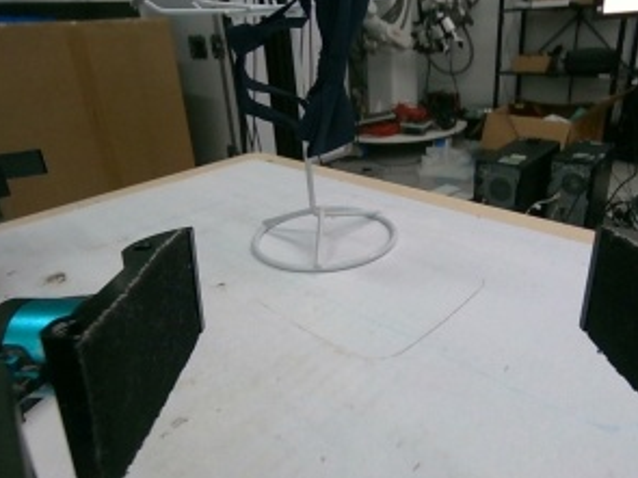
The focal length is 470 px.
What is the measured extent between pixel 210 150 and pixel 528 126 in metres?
1.670

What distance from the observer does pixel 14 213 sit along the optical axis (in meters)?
1.772

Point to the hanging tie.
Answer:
(321, 81)

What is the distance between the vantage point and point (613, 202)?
1907 mm

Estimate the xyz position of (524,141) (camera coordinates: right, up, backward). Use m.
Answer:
(0.802, 0.379, -1.786)

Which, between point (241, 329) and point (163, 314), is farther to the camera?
point (241, 329)

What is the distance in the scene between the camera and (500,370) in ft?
0.890

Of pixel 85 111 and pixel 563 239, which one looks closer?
pixel 563 239

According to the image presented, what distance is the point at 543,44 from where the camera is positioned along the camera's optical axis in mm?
2972

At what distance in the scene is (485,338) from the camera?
0.299 m

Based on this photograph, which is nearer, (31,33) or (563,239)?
(563,239)

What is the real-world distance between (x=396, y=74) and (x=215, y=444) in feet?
10.025

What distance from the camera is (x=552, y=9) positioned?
2.776 metres

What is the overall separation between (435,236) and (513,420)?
22.2 cm

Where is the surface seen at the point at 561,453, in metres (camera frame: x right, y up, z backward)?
(0.115, -0.102, -0.218)

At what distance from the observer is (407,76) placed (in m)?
3.094

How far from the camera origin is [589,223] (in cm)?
168.7

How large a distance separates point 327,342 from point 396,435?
87 mm
